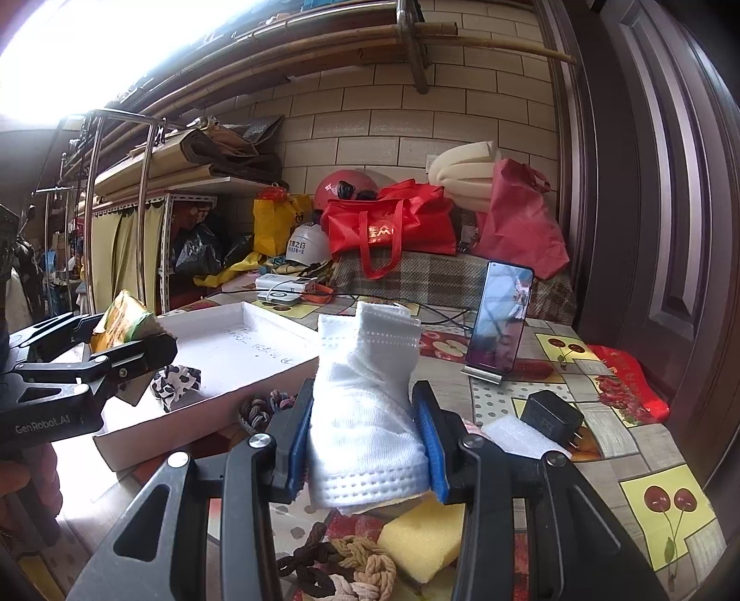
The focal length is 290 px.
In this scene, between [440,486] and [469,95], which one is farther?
[469,95]

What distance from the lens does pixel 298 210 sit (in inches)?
41.23

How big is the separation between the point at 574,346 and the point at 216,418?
0.613m

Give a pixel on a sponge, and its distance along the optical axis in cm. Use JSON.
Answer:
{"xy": [421, 536], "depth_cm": 12.1}

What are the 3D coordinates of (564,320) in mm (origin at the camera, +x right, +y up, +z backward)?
(559, -19, -664)

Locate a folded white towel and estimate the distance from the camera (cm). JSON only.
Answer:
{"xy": [370, 398], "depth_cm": 9.1}

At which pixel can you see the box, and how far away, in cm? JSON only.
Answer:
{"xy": [260, 352], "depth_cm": 38.9}

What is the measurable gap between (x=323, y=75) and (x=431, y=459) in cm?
153.9

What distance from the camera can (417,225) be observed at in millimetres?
749

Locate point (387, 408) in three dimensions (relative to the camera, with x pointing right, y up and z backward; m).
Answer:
(0.007, -0.031, -0.089)

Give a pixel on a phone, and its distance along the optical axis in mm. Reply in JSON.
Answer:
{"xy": [501, 323], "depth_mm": 372}

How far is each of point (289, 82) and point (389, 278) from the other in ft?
3.926

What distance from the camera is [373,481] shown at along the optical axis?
0.070m

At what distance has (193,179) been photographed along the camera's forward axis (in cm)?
78.5

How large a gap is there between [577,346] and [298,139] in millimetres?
1341

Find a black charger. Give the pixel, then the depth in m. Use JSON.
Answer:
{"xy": [551, 415], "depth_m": 0.229}

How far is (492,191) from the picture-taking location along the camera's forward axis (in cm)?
69.5

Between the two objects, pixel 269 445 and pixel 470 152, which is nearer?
pixel 269 445

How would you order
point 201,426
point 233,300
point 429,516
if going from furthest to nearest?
point 233,300, point 201,426, point 429,516

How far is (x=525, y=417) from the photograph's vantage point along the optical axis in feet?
0.868

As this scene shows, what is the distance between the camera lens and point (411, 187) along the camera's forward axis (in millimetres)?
814

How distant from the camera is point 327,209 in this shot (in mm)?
868
